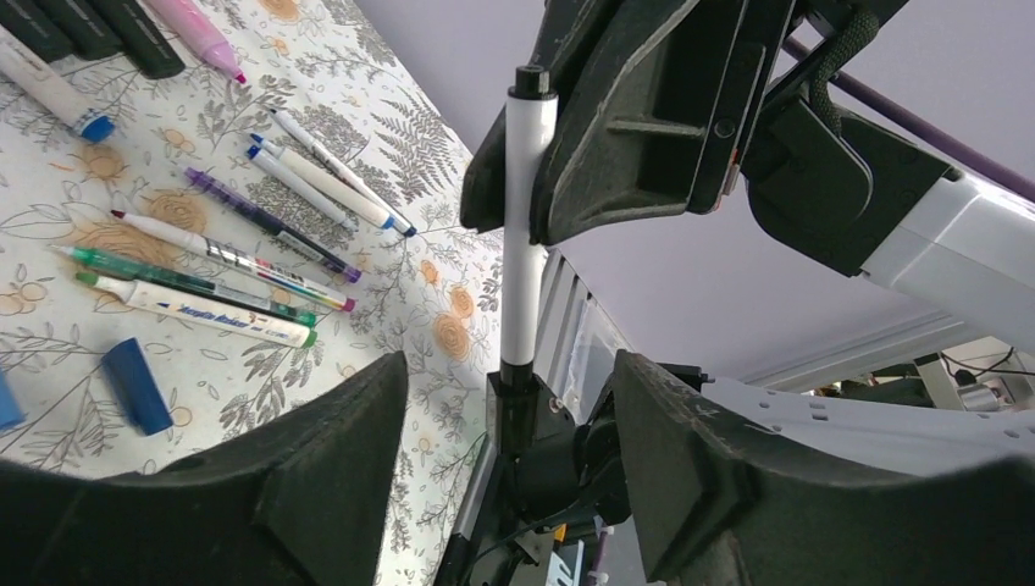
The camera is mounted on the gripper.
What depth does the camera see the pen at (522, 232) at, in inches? 4.4 in
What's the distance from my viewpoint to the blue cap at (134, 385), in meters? 0.219 m
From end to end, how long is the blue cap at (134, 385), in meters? 0.041 m
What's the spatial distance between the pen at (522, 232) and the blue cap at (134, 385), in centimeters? 20.2 cm
